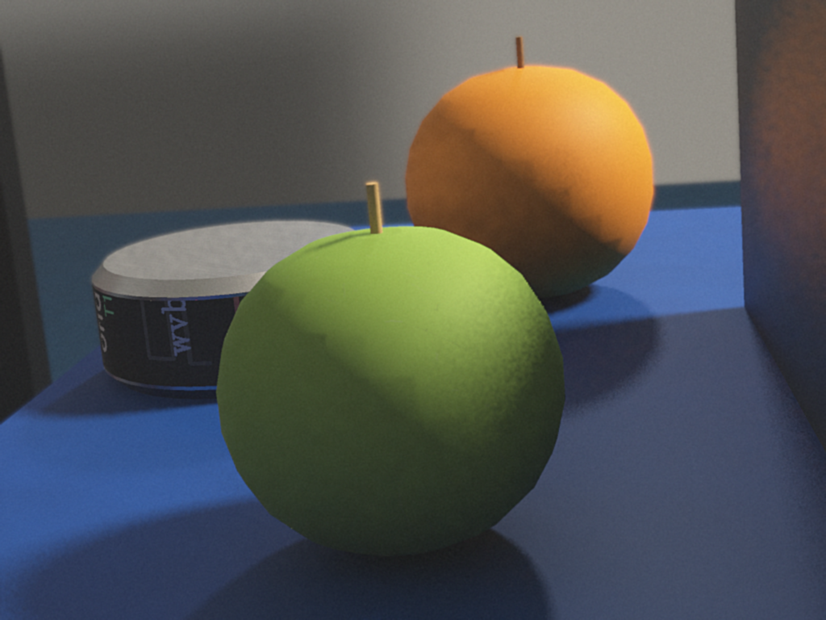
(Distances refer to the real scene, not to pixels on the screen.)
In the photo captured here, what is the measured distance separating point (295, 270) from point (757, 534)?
0.108 metres

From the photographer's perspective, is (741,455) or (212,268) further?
(212,268)

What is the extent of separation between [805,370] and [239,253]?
17.0 cm

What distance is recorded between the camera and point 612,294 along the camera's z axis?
1.657ft

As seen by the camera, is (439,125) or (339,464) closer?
(339,464)

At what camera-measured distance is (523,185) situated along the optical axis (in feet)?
1.528

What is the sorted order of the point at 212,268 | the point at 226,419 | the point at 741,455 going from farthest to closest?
the point at 212,268 > the point at 741,455 > the point at 226,419

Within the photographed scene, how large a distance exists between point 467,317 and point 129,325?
170 mm

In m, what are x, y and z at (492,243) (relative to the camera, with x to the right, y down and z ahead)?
(0.025, -0.021, 0.475)

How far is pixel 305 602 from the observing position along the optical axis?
297 mm

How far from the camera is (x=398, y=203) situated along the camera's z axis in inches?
189.71

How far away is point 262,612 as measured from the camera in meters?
0.295

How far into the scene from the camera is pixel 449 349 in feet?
0.931

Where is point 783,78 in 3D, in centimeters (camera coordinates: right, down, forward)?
(9.1, -5.7, 37.4)

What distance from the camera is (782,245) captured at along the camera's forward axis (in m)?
0.394

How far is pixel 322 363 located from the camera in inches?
11.15

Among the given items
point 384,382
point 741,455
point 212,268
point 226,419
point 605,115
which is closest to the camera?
point 384,382

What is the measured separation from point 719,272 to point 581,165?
81 millimetres

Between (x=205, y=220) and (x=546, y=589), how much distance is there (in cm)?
458.0

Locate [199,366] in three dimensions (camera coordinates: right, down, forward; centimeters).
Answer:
(-6.0, 1.6, 42.5)

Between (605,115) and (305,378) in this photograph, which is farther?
(605,115)

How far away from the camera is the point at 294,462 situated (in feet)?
0.944
